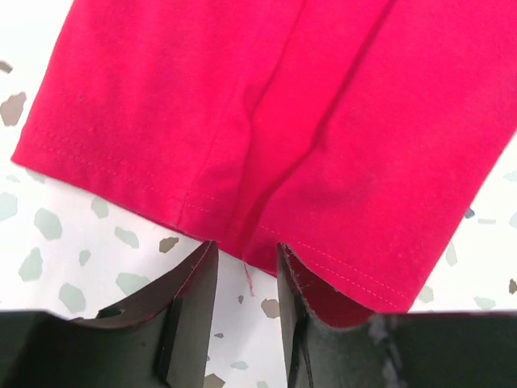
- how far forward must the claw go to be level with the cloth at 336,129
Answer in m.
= 0.056
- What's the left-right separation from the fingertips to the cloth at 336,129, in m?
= right by 0.047
